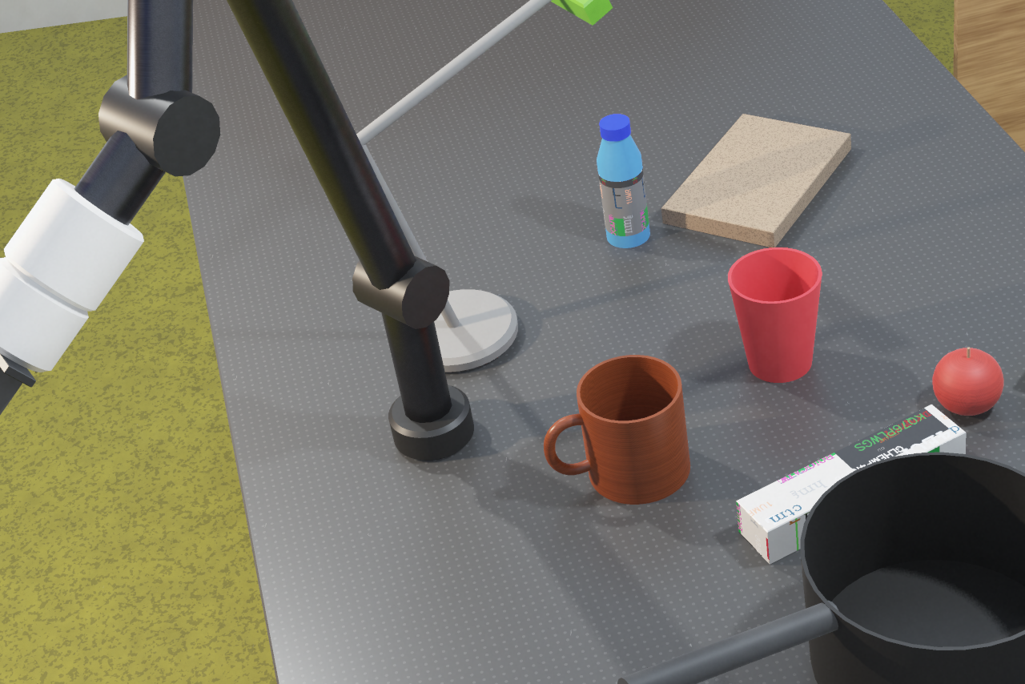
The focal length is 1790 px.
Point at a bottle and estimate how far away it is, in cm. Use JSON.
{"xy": [621, 184], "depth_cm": 178.9}
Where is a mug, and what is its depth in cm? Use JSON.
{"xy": [629, 447], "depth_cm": 150.0}
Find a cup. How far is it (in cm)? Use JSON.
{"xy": [777, 323], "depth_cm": 158.5}
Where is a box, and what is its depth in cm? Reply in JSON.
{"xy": [757, 180], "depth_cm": 186.3}
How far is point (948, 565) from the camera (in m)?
1.430
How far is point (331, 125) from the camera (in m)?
1.386
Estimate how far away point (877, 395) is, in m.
1.607
